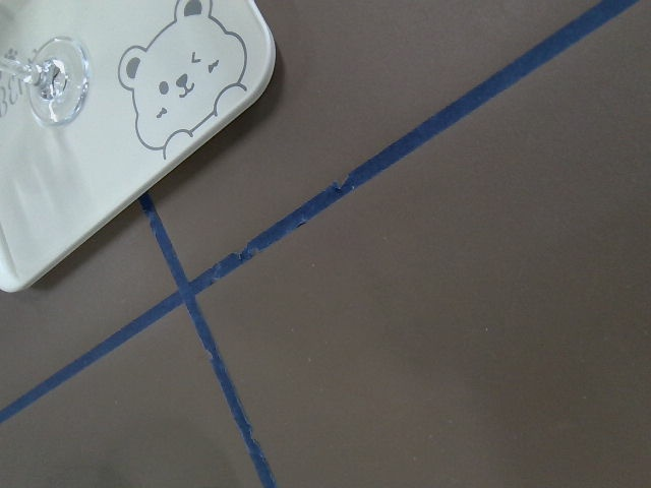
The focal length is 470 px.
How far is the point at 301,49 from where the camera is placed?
11.22 inches

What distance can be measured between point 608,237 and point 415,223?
0.091 meters

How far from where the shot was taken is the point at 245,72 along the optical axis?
0.979 feet

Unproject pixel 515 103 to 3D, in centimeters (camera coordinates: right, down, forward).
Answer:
(9.4, -7.0, 23.5)

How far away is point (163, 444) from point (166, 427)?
0.041 ft

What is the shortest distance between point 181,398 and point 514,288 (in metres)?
0.227

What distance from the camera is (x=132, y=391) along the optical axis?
34.0 cm

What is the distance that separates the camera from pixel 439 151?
0.821 ft

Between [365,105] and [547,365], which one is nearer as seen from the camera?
[547,365]

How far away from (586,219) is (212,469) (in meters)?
0.270

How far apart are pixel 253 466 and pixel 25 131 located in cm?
32.4

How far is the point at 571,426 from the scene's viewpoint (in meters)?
0.224

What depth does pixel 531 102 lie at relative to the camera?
0.761 feet

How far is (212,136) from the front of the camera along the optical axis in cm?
30.6

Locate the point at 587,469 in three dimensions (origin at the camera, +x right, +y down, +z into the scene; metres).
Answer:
(0.123, 0.107, 0.221)

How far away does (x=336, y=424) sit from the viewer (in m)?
0.274

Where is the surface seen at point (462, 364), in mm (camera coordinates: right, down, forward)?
(71, 64, 245)

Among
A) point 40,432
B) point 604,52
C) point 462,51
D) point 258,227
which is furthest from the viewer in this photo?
point 40,432

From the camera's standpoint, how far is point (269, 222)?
0.293 meters

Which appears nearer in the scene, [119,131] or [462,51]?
[462,51]

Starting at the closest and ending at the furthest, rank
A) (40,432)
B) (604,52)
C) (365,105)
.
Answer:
(604,52), (365,105), (40,432)

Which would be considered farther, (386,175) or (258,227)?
(258,227)

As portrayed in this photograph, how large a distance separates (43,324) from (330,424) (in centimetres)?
25.8
